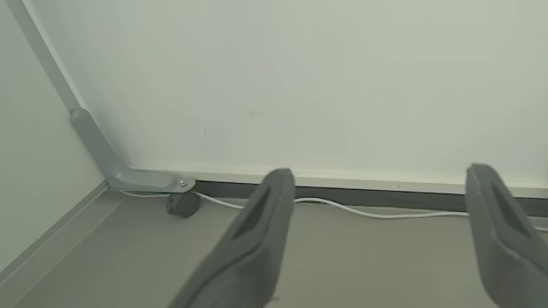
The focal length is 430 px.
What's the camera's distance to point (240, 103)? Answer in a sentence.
The estimated depth of point (240, 103) from the camera is 837 mm.
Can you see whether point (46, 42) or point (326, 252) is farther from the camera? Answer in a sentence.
Looking at point (46, 42) and point (326, 252), the one further back is point (46, 42).
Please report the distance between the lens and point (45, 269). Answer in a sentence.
The depth of point (45, 269) is 954 mm.
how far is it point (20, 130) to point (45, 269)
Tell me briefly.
Straight-line distance, point (20, 130) to point (45, 269): 276 mm.
